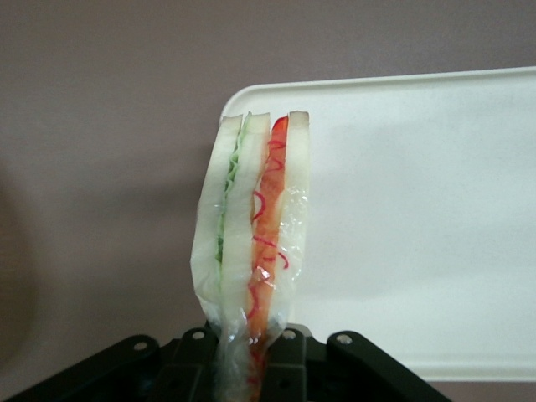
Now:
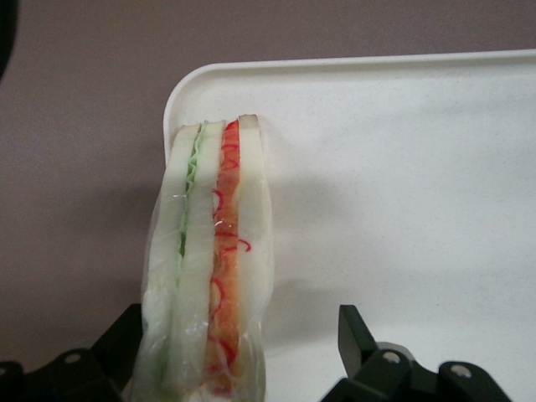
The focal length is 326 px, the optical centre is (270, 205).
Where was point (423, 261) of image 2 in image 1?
[405, 219]
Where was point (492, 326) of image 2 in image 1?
[454, 262]
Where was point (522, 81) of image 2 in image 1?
[468, 91]
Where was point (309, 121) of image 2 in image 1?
[323, 122]
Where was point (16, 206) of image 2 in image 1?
[107, 192]
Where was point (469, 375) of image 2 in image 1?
on the gripper
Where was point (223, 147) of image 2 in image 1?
[267, 144]
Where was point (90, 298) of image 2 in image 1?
[164, 258]
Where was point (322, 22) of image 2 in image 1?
[330, 53]
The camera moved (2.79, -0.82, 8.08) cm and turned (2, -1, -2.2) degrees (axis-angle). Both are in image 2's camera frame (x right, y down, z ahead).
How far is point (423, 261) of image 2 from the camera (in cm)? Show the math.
Match in image 1: (405, 219)
Lens distortion: small
With the camera's turn undone = (405, 219) rotated by (-2, 1, 2.2) degrees = (411, 236)
Parallax in y = 236 − 261 = -25 px
Pixels from centre = 236 − 205 = 31 px
Depth = (focal length × move down − pixels from centre × move ahead) ÷ parallax = (326 × (-0.82) − 31 × 8.08) ÷ (-25) = (-267.32 − 250.48) ÷ (-25) = -517.8 ÷ (-25) = 20.7 cm
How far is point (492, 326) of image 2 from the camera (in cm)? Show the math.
Match in image 1: (454, 262)
Lens distortion: small
With the camera's turn undone = (454, 262) rotated by (-2, 1, 2.2) degrees = (460, 282)
Parallax in y = 282 − 326 = -44 px
Pixels from centre = 282 − 205 = 77 px
Depth = (focal length × move down − pixels from centre × move ahead) ÷ parallax = (326 × (-0.82) − 77 × 8.08) ÷ (-44) = (-267.32 − 622.16) ÷ (-44) = -889.48 ÷ (-44) = 20.2 cm
